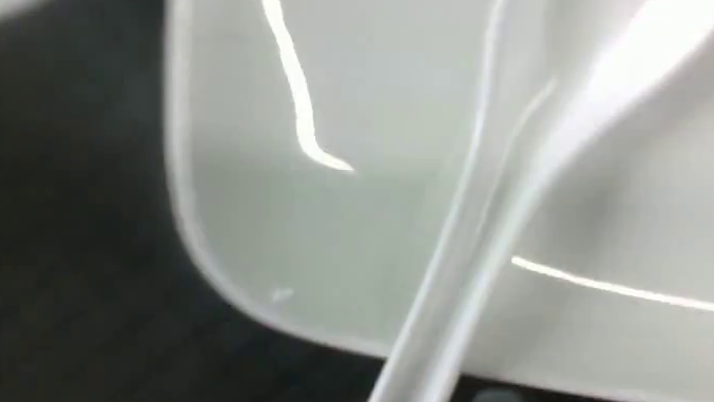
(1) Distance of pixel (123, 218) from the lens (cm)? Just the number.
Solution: 21.9
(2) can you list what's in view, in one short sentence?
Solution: there's a shiny white dish or tray on a dark surface, with a white spoon-like utensil across it.
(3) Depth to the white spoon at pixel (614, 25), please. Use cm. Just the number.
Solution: 20.0
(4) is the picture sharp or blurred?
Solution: a bit blurred
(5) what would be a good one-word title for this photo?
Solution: tableware
